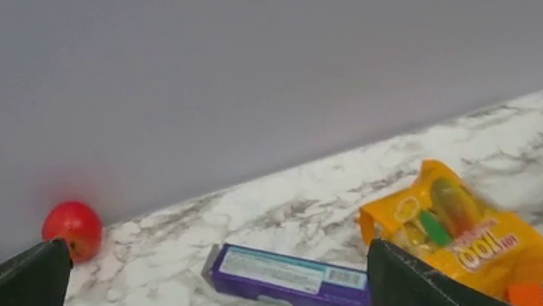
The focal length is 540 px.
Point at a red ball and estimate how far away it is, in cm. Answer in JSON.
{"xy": [71, 225], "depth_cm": 69.9}
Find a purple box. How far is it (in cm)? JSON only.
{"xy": [288, 280], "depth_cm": 61.0}
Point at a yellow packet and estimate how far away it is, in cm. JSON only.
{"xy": [461, 232], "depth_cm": 57.3}
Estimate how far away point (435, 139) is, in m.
0.772
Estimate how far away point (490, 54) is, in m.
0.730
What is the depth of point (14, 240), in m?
0.764
